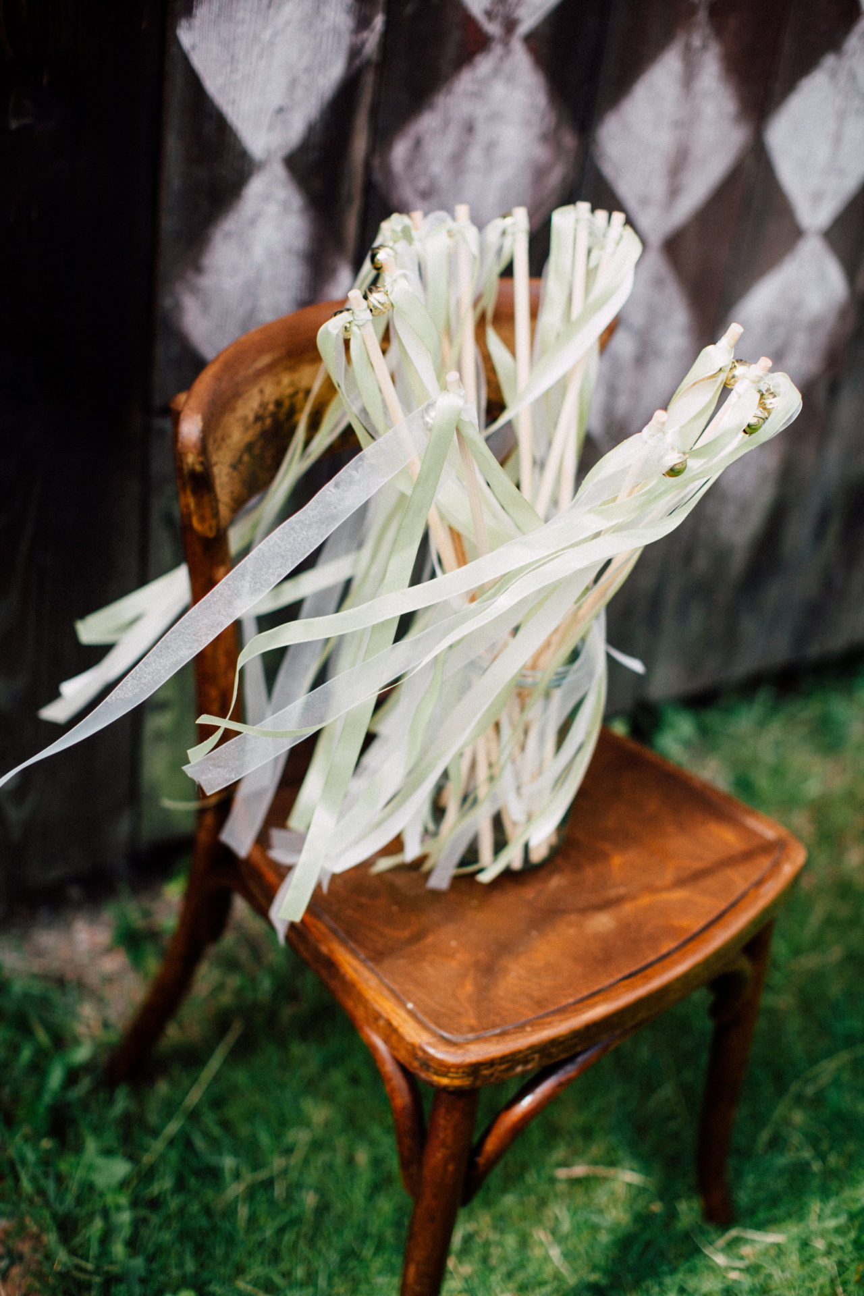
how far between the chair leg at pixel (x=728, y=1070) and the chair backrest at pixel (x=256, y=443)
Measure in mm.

approx. 549 mm

